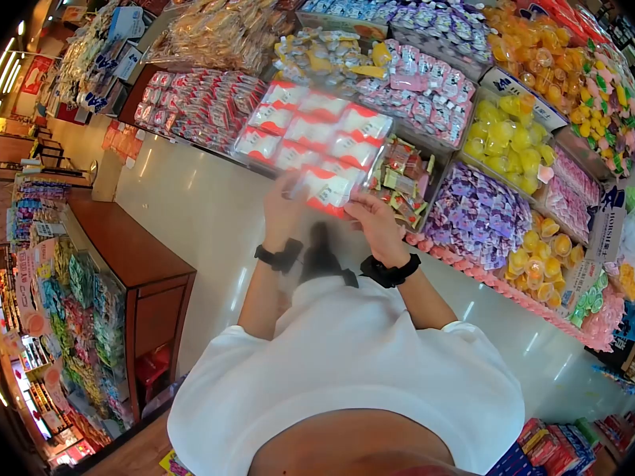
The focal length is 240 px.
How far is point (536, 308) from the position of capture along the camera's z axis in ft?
1.655

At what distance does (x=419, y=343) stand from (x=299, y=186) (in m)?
0.343

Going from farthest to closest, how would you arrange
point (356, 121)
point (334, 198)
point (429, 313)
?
1. point (356, 121)
2. point (334, 198)
3. point (429, 313)

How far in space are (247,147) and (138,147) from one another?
2.073m

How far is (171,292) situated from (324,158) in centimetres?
160.5

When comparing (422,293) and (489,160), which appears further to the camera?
(489,160)

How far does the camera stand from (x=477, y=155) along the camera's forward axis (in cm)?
51.3

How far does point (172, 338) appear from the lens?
175.9 cm

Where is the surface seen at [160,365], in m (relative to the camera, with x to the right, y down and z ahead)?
(-1.555, 1.240, 1.781)

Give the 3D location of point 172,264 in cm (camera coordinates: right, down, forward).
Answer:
(-100.8, 18.3, 147.4)

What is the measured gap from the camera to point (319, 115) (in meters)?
0.551

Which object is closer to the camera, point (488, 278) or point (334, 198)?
point (334, 198)

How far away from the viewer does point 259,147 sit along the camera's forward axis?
589 mm

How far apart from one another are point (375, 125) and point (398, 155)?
0.515 ft

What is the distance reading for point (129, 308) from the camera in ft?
3.632

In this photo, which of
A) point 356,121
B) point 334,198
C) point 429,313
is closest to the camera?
point 429,313

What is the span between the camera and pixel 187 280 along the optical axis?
1.633 m

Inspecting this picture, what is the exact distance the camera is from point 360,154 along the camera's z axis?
1.788ft

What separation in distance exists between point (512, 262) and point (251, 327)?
70.1 centimetres

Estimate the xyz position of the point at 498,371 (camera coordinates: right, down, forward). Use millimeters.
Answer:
(209, 157, 194)

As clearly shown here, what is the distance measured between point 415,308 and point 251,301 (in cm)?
29.9

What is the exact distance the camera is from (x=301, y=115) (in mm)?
561
